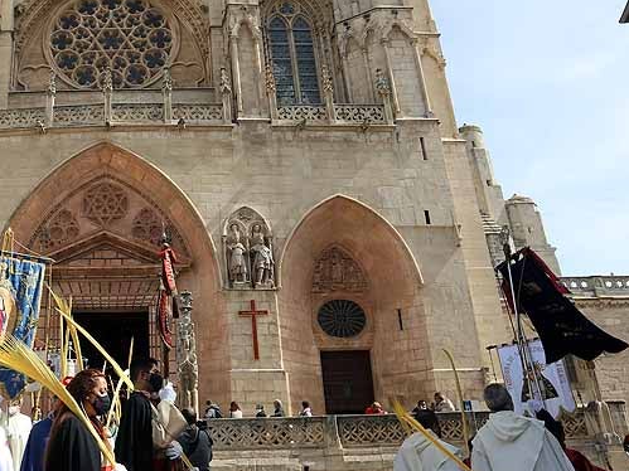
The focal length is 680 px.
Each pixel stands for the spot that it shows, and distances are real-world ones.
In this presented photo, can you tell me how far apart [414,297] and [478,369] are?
179 cm

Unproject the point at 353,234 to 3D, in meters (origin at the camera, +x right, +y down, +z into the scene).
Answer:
(0.75, -0.06, 16.03)

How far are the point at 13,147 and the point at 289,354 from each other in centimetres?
756

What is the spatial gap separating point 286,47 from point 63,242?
841cm

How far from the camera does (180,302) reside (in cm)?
1297

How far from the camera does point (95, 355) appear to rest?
15874 millimetres

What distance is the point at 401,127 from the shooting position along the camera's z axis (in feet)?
54.6

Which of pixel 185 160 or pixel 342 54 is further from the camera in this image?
pixel 342 54

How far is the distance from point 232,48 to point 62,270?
6841 mm

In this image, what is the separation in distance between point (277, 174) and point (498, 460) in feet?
37.6

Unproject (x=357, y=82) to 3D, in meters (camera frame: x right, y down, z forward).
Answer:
(0.97, -3.88, 17.60)

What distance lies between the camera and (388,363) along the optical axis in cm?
1541

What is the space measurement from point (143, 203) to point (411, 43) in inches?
308

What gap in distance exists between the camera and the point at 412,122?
54.8 feet

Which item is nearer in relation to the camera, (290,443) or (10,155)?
(290,443)

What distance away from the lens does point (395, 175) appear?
1612 centimetres

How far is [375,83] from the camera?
56.7 feet

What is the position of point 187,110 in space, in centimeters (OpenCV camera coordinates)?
(-299, -296, 1562)

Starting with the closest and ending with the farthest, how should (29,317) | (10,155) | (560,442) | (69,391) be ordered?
1. (69,391)
2. (560,442)
3. (29,317)
4. (10,155)

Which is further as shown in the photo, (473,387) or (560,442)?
(473,387)

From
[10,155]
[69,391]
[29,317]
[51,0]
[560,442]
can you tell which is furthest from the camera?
[51,0]

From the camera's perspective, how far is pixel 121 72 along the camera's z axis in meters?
17.7

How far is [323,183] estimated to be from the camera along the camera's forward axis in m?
15.6
